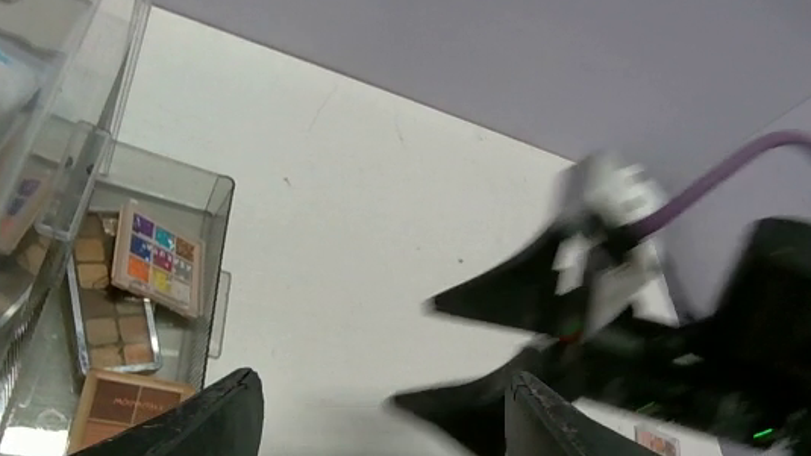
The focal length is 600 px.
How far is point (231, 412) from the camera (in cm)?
12.4
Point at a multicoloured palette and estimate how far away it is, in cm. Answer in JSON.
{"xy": [156, 261], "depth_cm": 43.4}
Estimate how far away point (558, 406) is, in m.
0.114
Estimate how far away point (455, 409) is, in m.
0.314
